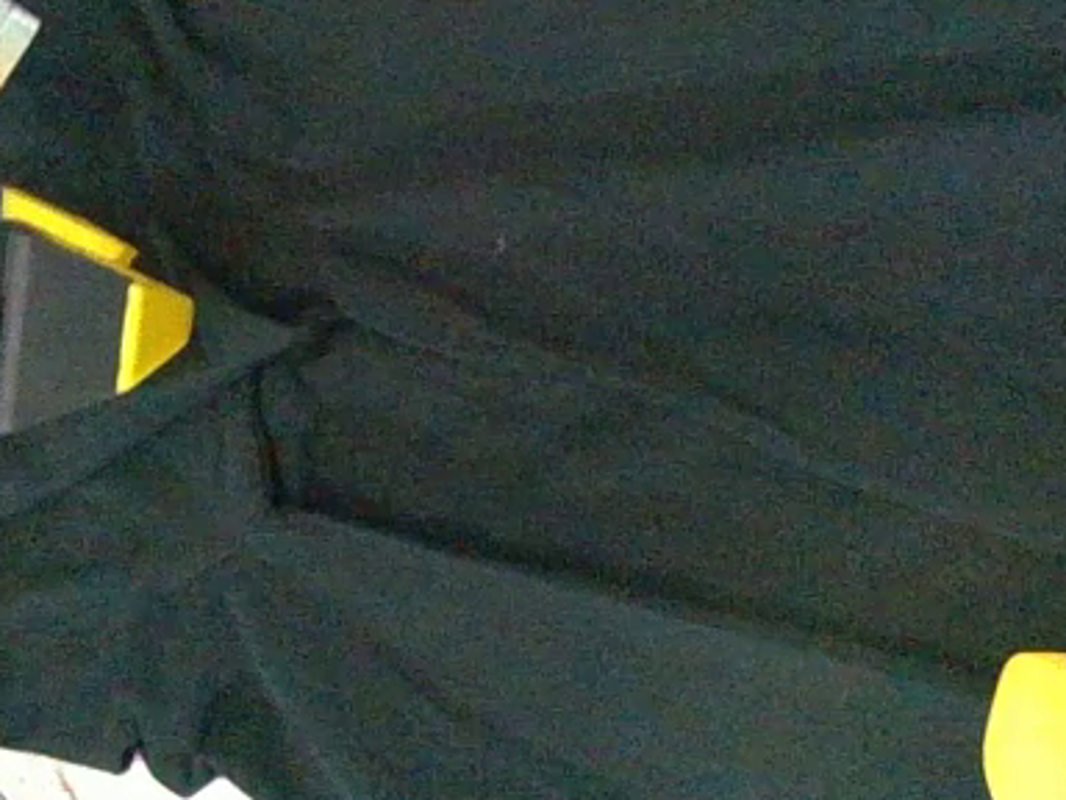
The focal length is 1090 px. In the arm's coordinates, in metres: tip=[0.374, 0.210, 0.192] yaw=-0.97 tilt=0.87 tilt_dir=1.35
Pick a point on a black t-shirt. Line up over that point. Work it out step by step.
Black t-shirt: pixel (723, 387)
Spot straight below the gripper: (973, 565)
Gap right in the picture: about -0.052 m
Gap up in the picture: about 0.041 m
Picture right, in the arm's axes = (cos(yaw), sin(yaw)) = (cos(-0.97), sin(-0.97)) = (0.565, -0.825)
Picture up, in the arm's axes = (-sin(yaw), cos(yaw)) = (0.825, 0.565)
Move = gap right * picture right + gap up * picture up = -0.052 * (0.565, -0.825) + 0.041 * (0.825, 0.565) = (0.004, 0.066) m
Goal = tip + move = (0.374, 0.210) + (0.004, 0.066) = (0.378, 0.276) m
Length of the move = sqrt(0.004^2 + 0.066^2) = 0.066 m
Lined up before the move (within 0.02 m)? 0.066 >= 0.02, so no
